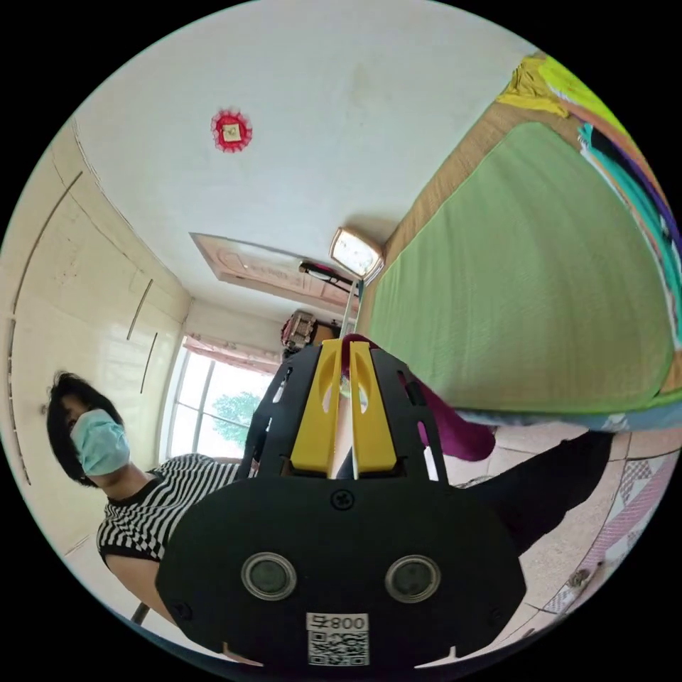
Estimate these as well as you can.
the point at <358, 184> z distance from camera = 0.72 m.
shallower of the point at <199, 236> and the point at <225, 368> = The point at <199, 236>.
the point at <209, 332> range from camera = 2.66 m.
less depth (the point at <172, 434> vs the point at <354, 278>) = The point at <354, 278>.
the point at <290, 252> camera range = 1.35 m.
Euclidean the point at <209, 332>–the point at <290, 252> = 2.17 m.
